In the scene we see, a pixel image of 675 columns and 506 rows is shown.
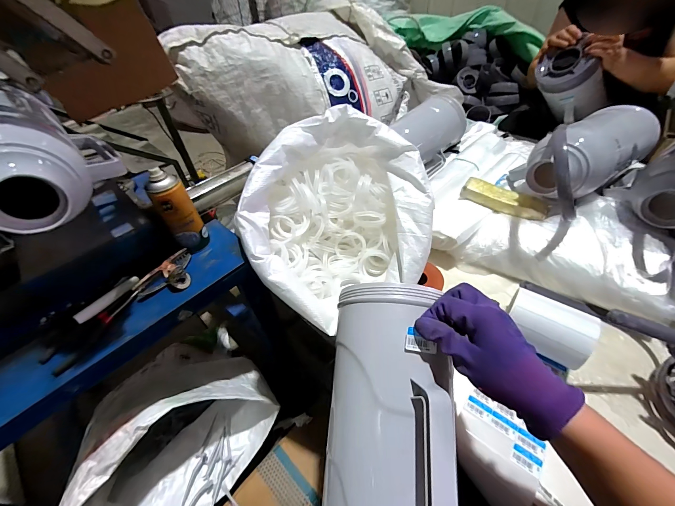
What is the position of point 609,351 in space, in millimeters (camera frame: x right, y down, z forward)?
(448, 162, 476)

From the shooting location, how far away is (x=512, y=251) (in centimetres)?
57.8

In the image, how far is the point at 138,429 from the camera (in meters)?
0.57

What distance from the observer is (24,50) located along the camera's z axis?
465 mm

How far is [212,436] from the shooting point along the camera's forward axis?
0.77 m

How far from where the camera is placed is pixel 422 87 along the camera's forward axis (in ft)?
2.94

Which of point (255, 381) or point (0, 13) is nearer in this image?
point (0, 13)

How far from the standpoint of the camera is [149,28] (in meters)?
0.53

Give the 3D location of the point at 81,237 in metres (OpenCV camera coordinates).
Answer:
(-0.480, -0.029, 0.541)

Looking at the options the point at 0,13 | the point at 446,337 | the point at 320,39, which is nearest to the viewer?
the point at 446,337

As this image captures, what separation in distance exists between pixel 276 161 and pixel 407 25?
1605 millimetres

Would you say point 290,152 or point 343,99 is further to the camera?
point 343,99

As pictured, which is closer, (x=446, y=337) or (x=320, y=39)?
(x=446, y=337)

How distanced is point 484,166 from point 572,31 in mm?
481

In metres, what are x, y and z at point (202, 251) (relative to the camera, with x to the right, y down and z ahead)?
(-0.296, -0.004, 0.634)

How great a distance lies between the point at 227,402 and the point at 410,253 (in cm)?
67.4

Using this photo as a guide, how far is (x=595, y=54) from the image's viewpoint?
2.563ft

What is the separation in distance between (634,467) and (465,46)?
6.063 ft

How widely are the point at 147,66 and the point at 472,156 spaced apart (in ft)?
2.60

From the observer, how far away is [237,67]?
0.65 meters

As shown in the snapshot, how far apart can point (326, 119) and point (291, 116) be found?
256 mm

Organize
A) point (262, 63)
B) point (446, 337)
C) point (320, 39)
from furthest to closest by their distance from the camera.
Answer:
point (320, 39) > point (262, 63) > point (446, 337)

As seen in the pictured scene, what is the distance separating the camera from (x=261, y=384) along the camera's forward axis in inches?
31.84
